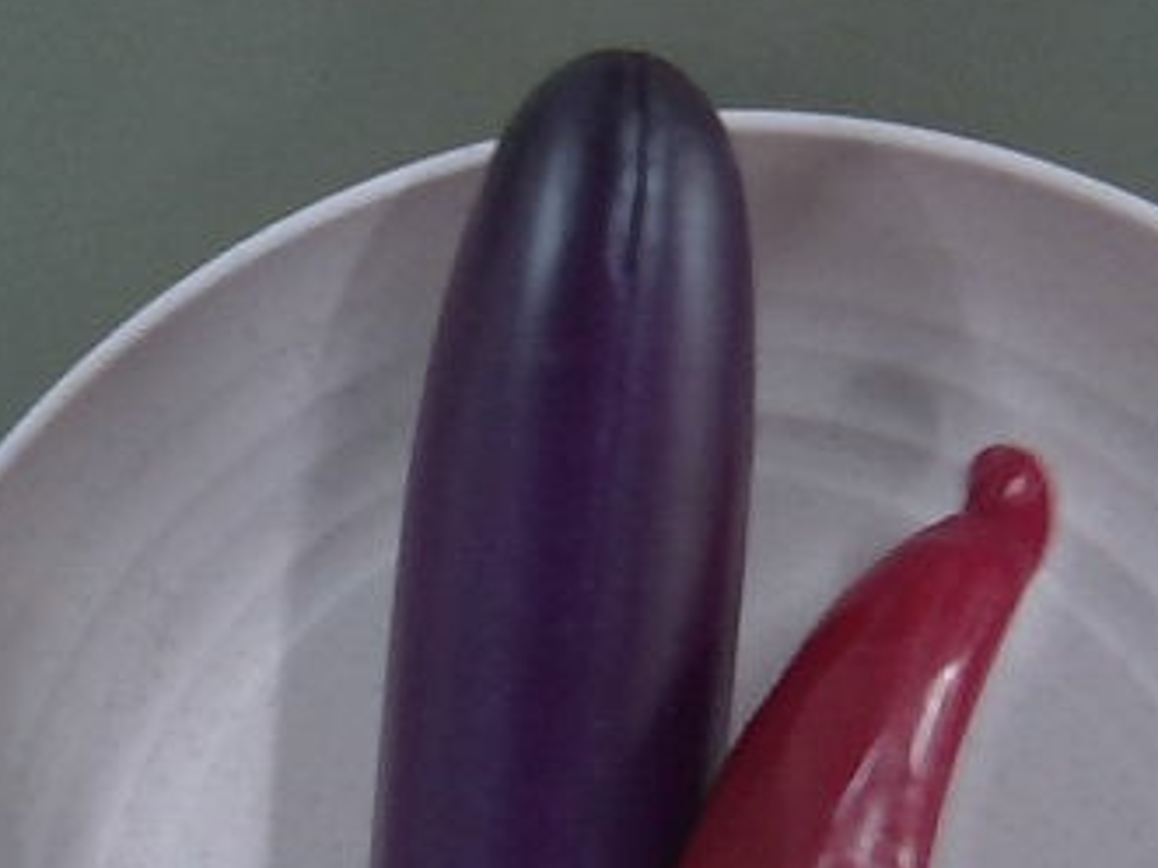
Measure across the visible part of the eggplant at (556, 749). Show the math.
Physical span ≈ 3.7 cm
Endpoints: (384, 733), (711, 765)
Span in pixels = √((711 − 384)² + (765 − 733)²) = 329 px
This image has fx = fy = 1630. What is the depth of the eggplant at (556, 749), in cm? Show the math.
Distance = focal length × physical span / span in pixels = 1630 × 3.7 / 329 = 18.3 cm
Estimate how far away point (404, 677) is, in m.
0.186
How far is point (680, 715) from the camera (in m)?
0.180
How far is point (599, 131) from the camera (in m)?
0.179
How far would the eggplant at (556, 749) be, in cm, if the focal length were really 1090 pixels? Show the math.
Distance = focal length × physical span / span in pixels = 1090 × 3.7 / 329 = 12.3 cm
